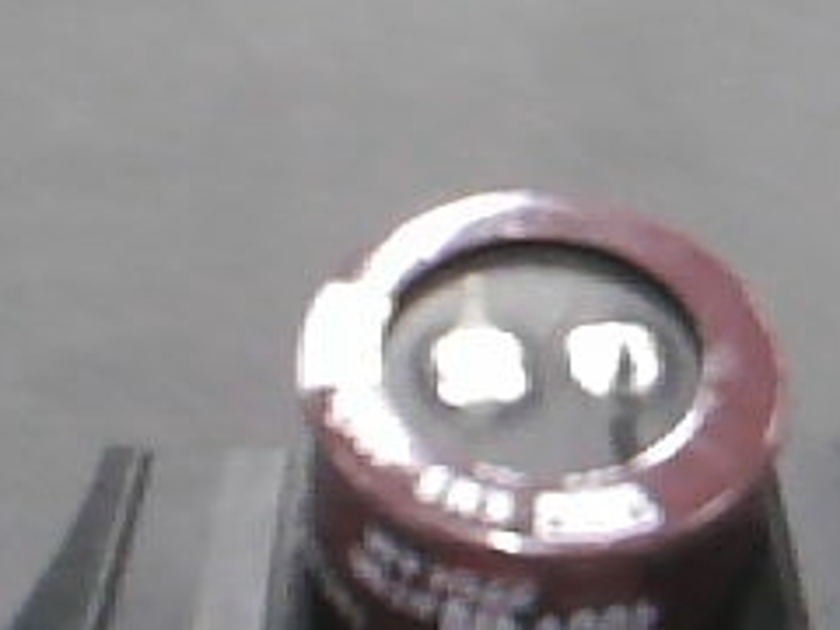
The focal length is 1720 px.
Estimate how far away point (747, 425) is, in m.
0.111
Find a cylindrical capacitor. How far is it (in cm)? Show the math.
Pixel: (537, 376)
Edge pixels: (316, 551), (757, 551)
Span in pixels = 757 - 316 = 441 px
Actual span ~ 2.8 cm
Distance from the camera = focal length * actual span / span in pixels = 1720 * 2.8 / 441 = 10.9 cm
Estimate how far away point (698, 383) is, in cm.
11.4
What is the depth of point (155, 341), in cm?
62.4
